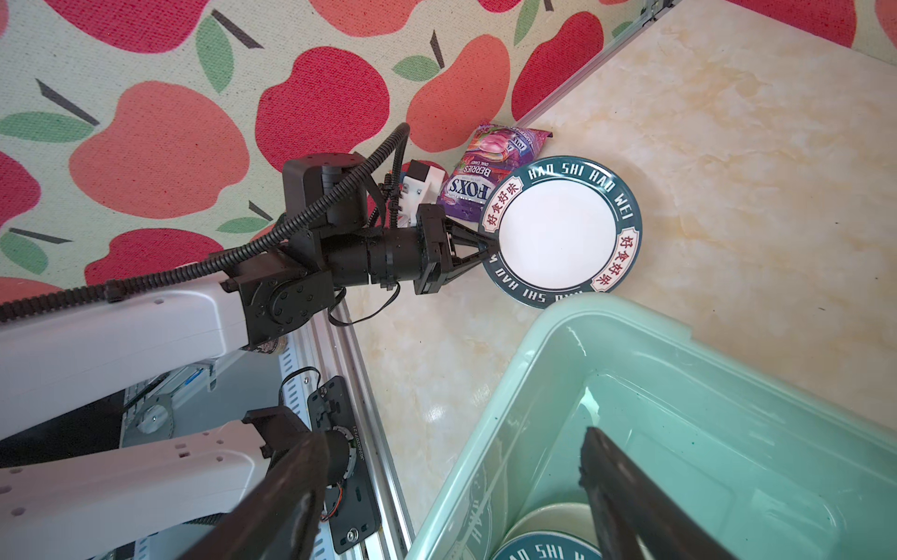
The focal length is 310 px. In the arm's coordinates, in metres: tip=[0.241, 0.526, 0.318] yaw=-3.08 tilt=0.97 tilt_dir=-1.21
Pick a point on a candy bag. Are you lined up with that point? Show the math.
Candy bag: pixel (502, 148)
Going straight down, the gripper lands at: (558, 436)
Error right in the image ≈ -0.027 m
Error up in the image ≈ 0.358 m
Image right, in the arm's axes = (cos(yaw), sin(yaw)) = (cos(-3.08), sin(-3.08)) = (-0.998, -0.062)
Image up, in the arm's axes = (-sin(yaw), cos(yaw)) = (0.062, -0.998)
Move = error right × image right + error up × image up = -0.027 × (-0.998, -0.062) + 0.358 × (0.062, -0.998) = (0.049, -0.356) m
New position = tip + move = (0.241, 0.526) + (0.049, -0.356) = (0.290, 0.170) m
Length of the move = √(0.049² + (-0.356)²) = 0.359 m
Lined up (within 0.02 m)? 0.359 ≥ 0.02, so no
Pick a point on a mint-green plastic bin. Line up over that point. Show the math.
Mint-green plastic bin: pixel (727, 450)
Going straight down, the gripper lands at: (558, 436)
Error right in the image ≈ 0.146 m
Error up in the image ≈ -0.009 m
Image right, in the arm's axes = (cos(yaw), sin(yaw)) = (cos(-3.08), sin(-3.08)) = (-0.998, -0.062)
Image up, in the arm's axes = (-sin(yaw), cos(yaw)) = (0.062, -0.998)
Move = error right × image right + error up × image up = 0.146 × (-0.998, -0.062) + (-0.009) × (0.062, -0.998) = (-0.146, 0.000) m
New position = tip + move = (0.241, 0.526) + (-0.146, 0.000) = (0.095, 0.526) m
Length of the move = √((-0.146)² + 0.000²) = 0.146 m
Lined up already (within 0.02 m)? 0.146 ≥ 0.02, so no
